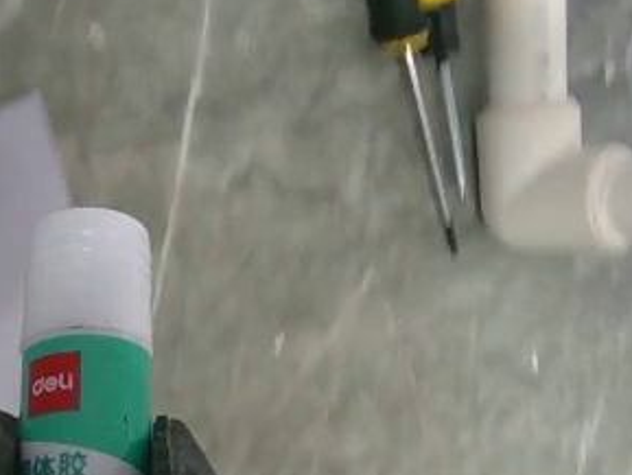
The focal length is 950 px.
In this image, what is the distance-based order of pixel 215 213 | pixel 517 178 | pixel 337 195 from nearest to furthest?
pixel 215 213 → pixel 337 195 → pixel 517 178

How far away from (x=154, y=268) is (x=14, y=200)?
0.05 metres

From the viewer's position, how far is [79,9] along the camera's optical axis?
24.4 centimetres

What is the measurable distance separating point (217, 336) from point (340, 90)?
0.09 m

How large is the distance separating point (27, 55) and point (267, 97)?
3.16 inches

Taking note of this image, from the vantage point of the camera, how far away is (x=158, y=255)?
10.32 inches

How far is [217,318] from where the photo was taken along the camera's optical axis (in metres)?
0.28

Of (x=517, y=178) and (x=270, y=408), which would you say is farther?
(x=517, y=178)

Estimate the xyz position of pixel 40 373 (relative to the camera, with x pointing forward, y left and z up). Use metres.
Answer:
(0.128, 0.039, -0.019)

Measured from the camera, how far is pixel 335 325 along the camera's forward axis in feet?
1.02

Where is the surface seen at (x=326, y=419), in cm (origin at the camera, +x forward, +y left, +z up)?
(31.0, -0.3, -5.9)

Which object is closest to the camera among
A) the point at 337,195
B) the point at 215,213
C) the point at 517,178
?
the point at 215,213

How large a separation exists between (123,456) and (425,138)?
0.23m

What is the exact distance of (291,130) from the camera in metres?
0.30

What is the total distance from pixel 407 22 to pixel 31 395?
21.5 centimetres

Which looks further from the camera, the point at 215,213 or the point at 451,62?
the point at 451,62

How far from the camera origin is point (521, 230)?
0.34 meters

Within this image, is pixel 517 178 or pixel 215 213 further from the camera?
pixel 517 178

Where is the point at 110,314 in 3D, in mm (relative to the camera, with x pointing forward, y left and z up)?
(134, 30, -11)

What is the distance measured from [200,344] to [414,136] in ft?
0.36

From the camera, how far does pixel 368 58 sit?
1.046ft

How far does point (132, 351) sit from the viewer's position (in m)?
0.13

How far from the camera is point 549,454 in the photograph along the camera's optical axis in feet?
1.31
